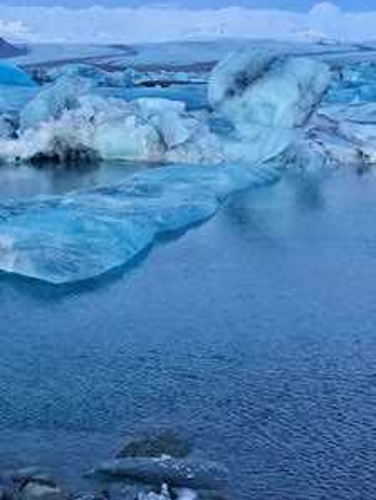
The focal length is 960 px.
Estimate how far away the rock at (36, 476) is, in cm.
335.0
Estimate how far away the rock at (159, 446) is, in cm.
358.2
